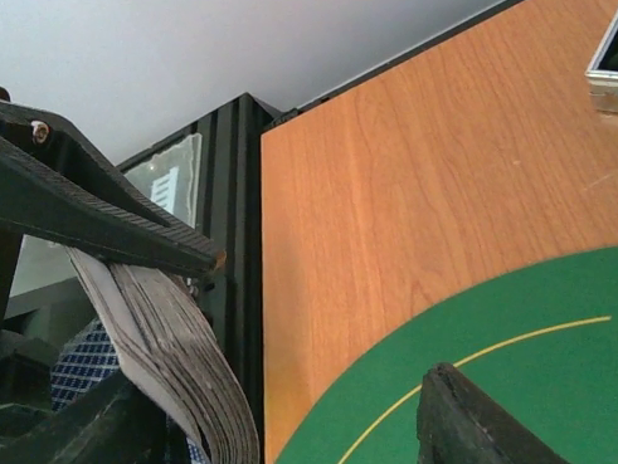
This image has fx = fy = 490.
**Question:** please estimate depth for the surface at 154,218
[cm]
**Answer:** approximately 13.0cm

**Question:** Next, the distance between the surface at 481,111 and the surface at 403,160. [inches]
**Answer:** approximately 2.5in

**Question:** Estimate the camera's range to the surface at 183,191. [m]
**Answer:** approximately 0.490m

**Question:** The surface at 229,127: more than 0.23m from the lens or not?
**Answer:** yep

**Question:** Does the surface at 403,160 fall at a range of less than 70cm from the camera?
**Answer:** yep

